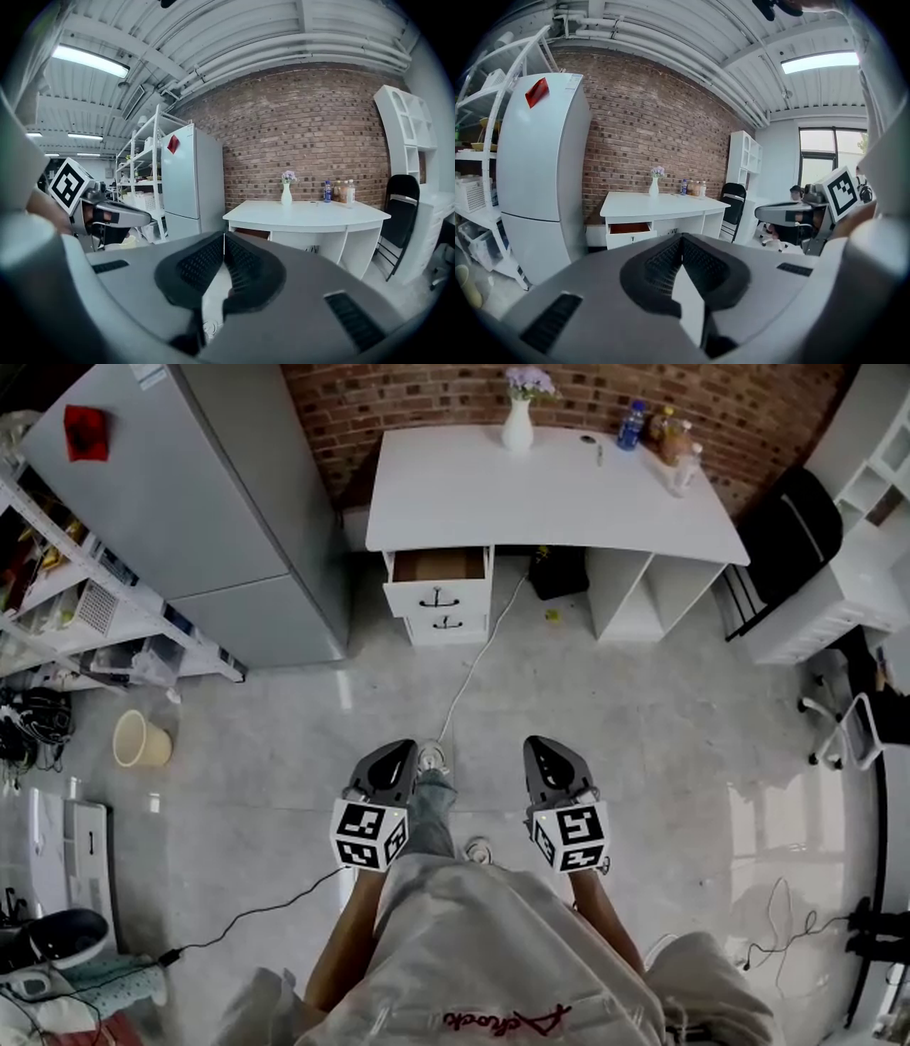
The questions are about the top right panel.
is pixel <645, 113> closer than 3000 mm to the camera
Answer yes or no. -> Yes
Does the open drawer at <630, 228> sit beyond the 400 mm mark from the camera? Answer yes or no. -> Yes
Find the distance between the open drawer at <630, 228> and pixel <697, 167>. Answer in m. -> Approximately 1.194 m
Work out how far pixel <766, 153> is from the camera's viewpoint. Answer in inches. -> Approximately 87.4 in
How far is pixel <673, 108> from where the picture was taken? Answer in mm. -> Approximately 1274 mm
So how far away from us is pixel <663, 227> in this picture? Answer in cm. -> Approximately 127.3 cm
